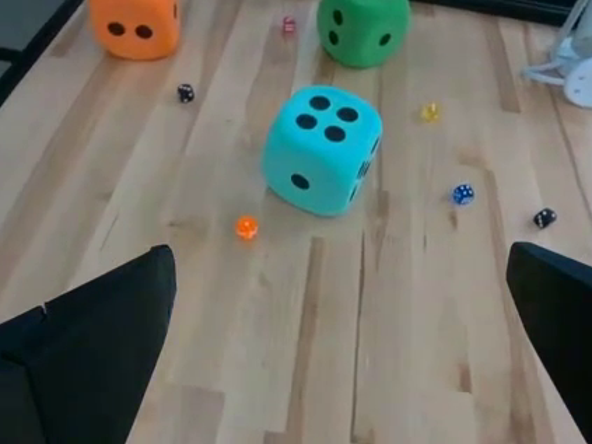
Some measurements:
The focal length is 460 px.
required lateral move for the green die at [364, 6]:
Right
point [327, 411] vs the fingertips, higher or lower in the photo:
Lower
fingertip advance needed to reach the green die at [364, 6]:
42.2cm
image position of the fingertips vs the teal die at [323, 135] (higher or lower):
Lower
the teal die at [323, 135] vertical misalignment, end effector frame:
Down by 2.5cm
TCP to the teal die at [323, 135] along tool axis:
25.3cm
